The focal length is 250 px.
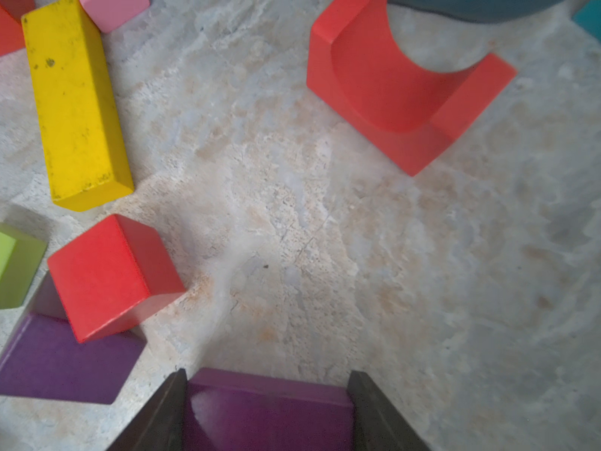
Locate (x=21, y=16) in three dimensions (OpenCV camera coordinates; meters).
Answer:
(-0.132, -0.093, 0.107)

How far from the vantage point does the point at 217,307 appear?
4.06 inches

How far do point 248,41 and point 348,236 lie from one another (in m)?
0.100

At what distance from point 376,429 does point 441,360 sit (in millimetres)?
45

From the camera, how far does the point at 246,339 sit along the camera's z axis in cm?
10.2

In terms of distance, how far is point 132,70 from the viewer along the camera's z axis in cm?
12.0

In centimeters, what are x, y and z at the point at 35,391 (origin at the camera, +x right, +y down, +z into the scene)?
(-9.5, 5.6, 7.7)

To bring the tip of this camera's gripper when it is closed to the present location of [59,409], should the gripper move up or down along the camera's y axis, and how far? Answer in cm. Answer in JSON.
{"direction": "down", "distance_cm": 2.1}

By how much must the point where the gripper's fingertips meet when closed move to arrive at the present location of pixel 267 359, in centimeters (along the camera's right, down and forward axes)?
(-0.2, -0.3, 0.8)

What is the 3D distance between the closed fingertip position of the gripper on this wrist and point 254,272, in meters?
0.039

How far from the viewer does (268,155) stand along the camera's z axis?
0.114 m

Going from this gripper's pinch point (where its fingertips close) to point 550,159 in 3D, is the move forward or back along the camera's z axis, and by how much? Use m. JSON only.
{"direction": "forward", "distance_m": 0.024}

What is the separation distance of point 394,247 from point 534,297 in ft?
0.173

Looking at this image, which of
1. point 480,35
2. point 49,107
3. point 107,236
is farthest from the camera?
point 480,35

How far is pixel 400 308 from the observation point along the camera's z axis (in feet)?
0.345

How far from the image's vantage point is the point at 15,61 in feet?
0.396

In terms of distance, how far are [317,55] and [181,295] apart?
0.341 feet

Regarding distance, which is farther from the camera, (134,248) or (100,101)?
(100,101)

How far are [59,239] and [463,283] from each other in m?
0.179

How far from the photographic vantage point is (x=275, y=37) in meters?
0.124

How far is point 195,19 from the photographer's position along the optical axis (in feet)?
0.411

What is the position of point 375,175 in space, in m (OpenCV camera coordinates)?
(0.031, -0.019, 0.114)

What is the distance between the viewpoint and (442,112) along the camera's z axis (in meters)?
0.086

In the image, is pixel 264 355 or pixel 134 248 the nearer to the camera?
pixel 134 248

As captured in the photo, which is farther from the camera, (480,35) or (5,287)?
(480,35)

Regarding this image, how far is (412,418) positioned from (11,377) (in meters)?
0.144

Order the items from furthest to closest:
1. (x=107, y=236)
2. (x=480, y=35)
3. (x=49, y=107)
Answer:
(x=480, y=35)
(x=49, y=107)
(x=107, y=236)
